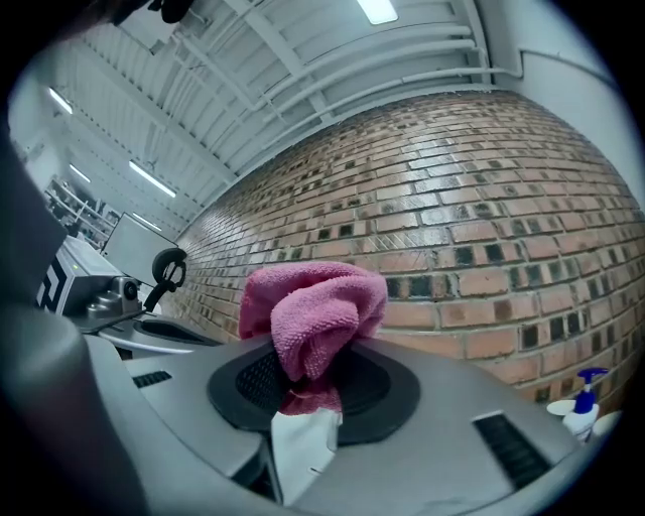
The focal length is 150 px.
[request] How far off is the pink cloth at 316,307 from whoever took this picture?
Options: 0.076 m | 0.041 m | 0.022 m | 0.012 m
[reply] 0.076 m
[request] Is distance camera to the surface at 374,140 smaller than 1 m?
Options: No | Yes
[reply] Yes
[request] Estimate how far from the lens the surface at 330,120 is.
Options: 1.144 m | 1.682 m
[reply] 1.144 m
